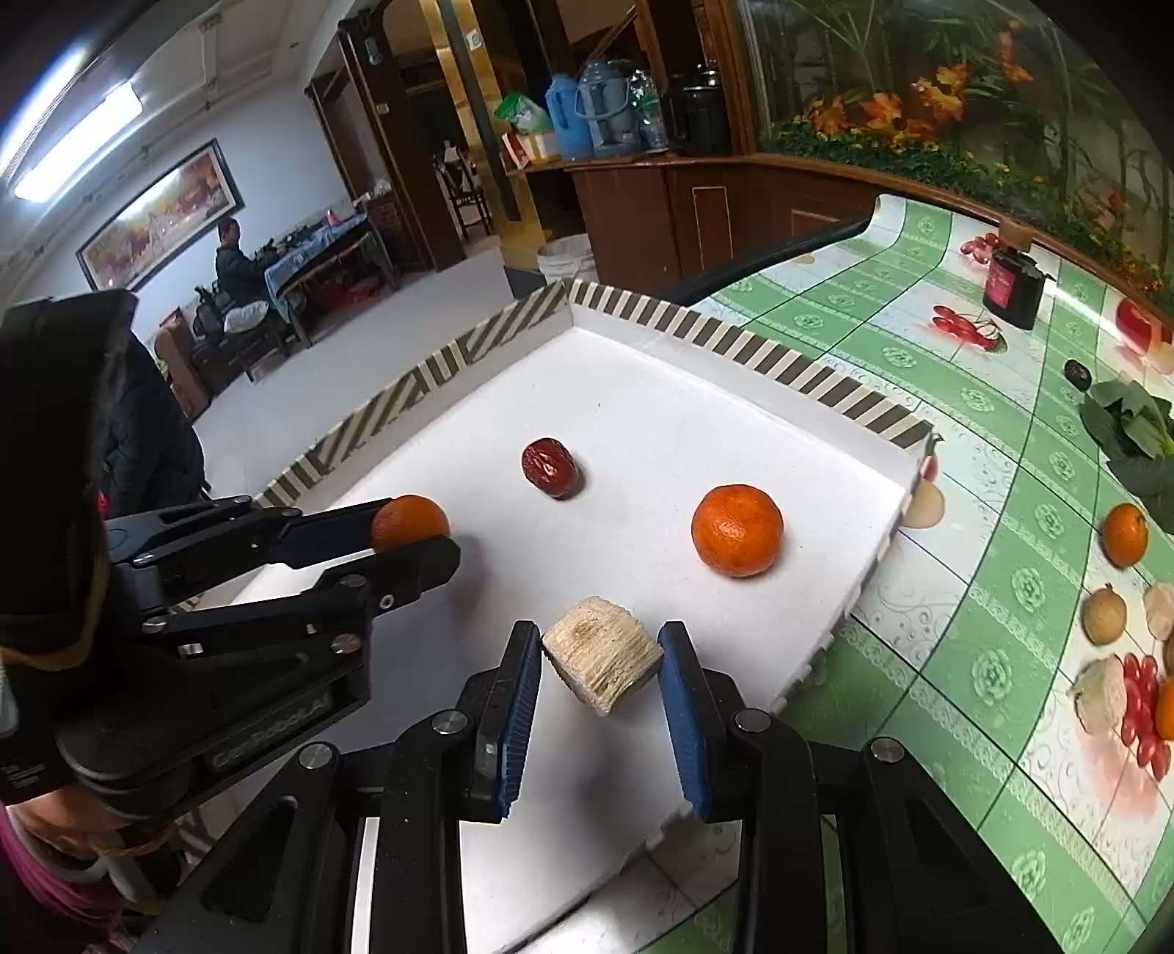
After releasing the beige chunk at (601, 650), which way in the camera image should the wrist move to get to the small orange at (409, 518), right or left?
left
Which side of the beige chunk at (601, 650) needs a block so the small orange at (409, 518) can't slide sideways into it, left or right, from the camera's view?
left
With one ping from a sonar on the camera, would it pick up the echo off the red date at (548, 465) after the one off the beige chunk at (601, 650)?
yes
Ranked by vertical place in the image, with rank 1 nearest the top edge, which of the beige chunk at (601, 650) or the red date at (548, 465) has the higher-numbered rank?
the beige chunk
